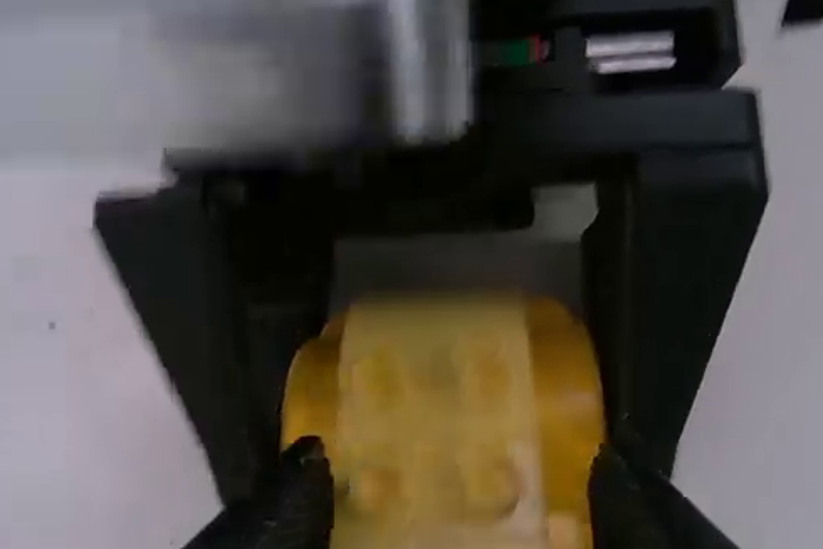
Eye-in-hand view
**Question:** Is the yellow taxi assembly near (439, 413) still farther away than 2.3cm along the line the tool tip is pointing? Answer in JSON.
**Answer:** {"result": false}

